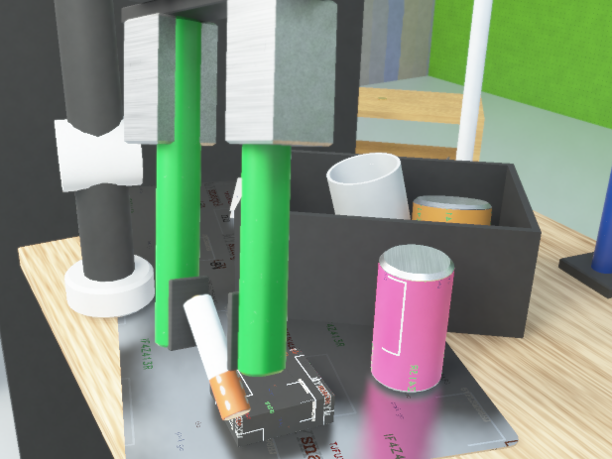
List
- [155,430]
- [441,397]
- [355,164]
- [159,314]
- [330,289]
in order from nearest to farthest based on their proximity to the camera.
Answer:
[159,314] < [155,430] < [441,397] < [330,289] < [355,164]

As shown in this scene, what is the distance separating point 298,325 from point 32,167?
2.034 ft

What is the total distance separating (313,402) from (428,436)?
3.98 inches

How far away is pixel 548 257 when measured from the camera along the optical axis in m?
0.957

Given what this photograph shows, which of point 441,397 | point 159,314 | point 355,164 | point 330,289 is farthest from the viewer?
point 355,164

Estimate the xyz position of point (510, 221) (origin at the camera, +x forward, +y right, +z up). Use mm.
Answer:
(858, 231, 9)

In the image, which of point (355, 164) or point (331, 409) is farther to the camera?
point (355, 164)

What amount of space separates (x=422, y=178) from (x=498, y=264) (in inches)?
8.08

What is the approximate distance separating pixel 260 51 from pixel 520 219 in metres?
0.622

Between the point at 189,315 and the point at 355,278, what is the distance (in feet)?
1.669

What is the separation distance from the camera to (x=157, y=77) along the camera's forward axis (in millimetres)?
267

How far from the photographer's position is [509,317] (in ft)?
2.528

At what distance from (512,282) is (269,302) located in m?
0.555

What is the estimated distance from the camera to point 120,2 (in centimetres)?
116.8

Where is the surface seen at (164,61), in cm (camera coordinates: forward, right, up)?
(26.8, -5.0, 5.9)

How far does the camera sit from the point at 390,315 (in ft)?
2.169

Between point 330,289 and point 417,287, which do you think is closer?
point 417,287

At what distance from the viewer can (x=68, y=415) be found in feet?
4.599

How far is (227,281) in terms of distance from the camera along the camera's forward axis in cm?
87.3

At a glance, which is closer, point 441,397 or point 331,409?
point 331,409

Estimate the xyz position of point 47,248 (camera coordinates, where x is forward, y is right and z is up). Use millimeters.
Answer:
(941, -322, -23)

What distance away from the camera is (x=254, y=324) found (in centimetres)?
24.4

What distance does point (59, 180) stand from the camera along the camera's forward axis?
1.225 meters
